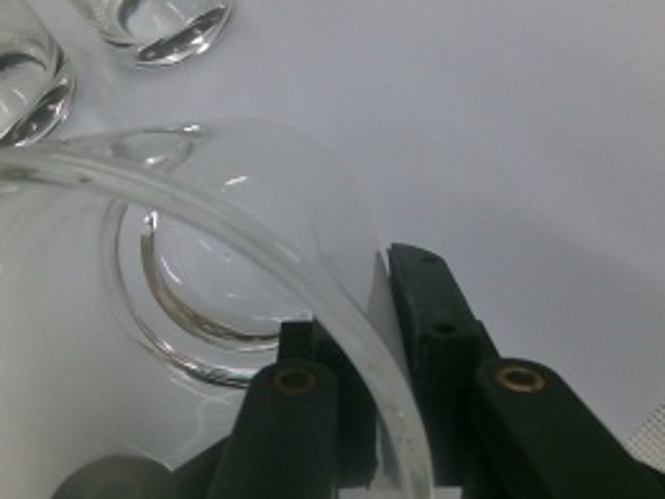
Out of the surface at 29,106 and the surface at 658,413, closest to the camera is the surface at 658,413.
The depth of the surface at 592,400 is 16.5cm.
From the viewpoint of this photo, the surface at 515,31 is 22.0cm away.
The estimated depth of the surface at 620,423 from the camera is 16.1cm.
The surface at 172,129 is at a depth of 23.3cm.
